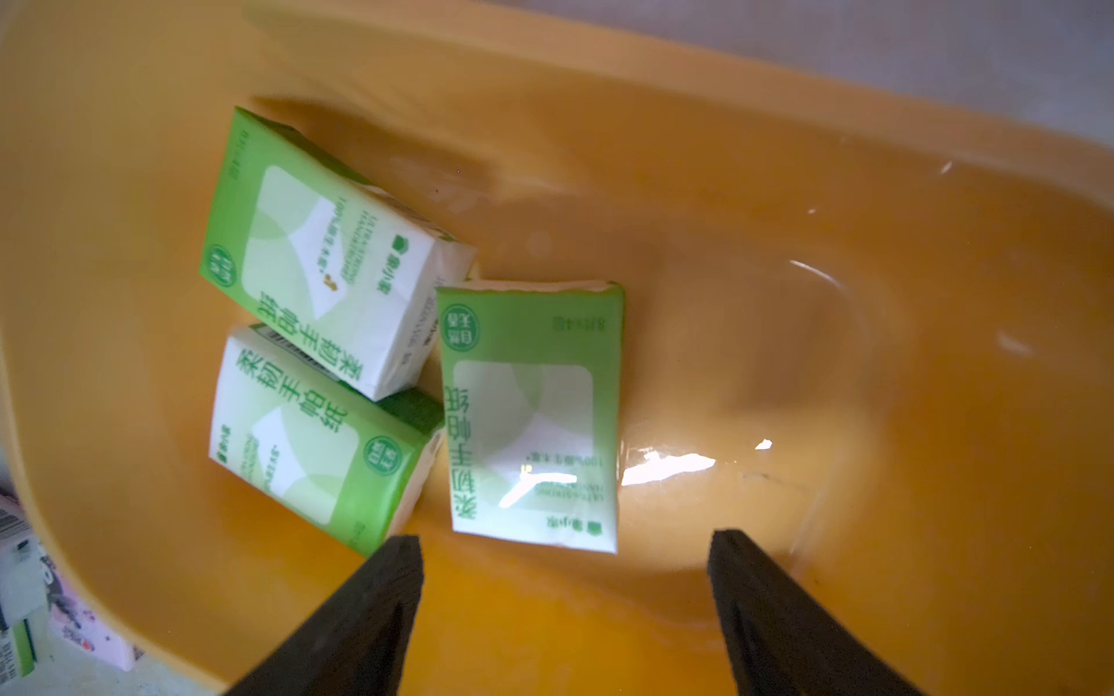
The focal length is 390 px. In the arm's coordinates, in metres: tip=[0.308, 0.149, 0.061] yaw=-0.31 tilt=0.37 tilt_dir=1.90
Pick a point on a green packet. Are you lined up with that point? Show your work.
Green packet: at (531, 339)
Going straight down, the gripper lands at: (576, 516)
Error right in the image: about -0.012 m
Error up in the image: about 0.050 m
Image right, in the arm's axes = (cos(yaw), sin(yaw)) = (cos(-0.31), sin(-0.31)) = (0.952, -0.305)
Image up, in the arm's axes = (-sin(yaw), cos(yaw)) = (0.305, 0.952)
Move = error right * image right + error up * image up = -0.012 * (0.952, -0.305) + 0.050 * (0.305, 0.952) = (0.004, 0.051) m
Target = tip + move = (0.308, 0.149) + (0.004, 0.051) = (0.312, 0.200) m
Distance to move = sqrt(0.004^2 + 0.051^2) = 0.051 m
Lined up (within 0.02 m)? 0.051 >= 0.02, so no
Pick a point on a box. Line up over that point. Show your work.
Box: at (322, 254)
Going straight down, the gripper lands at: (576, 516)
Error right in the image: about -0.076 m
Error up in the image: about 0.071 m
Image right, in the arm's axes = (cos(yaw), sin(yaw)) = (cos(-0.31), sin(-0.31)) = (0.952, -0.305)
Image up, in the arm's axes = (-sin(yaw), cos(yaw)) = (0.305, 0.952)
Move = error right * image right + error up * image up = -0.076 * (0.952, -0.305) + 0.071 * (0.305, 0.952) = (-0.051, 0.091) m
Target = tip + move = (0.308, 0.149) + (-0.051, 0.091) = (0.257, 0.240) m
Distance to move = sqrt((-0.051)^2 + 0.091^2) = 0.104 m
Lined up already (within 0.02 m)? 0.104 >= 0.02, so no
